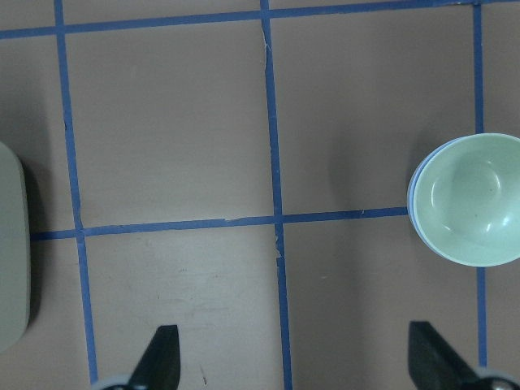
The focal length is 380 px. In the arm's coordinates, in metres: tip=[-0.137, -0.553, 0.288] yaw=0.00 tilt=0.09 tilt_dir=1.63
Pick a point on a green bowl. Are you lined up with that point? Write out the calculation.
Green bowl: at (465, 186)
Going straight down, the gripper lands at: (276, 238)
Gap right in the image ≈ 0.220 m
Gap up in the image ≈ 0.059 m
Image right, in the arm's axes = (cos(yaw), sin(yaw)) = (cos(0.00), sin(0.00)) = (1.000, 0.000)
Image up, in the arm's axes = (-sin(yaw), cos(yaw)) = (0.000, 1.000)
Move = gap right × image right + gap up × image up = 0.220 × (1.000, 0.000) + 0.059 × (0.000, 1.000) = (0.220, 0.059) m
Target = tip + move = (-0.137, -0.553) + (0.220, 0.059) = (0.083, -0.494) m
Distance to move = √(0.220² + 0.059²) = 0.228 m
Lined up (within 0.02 m)? 0.228 ≥ 0.02, so no
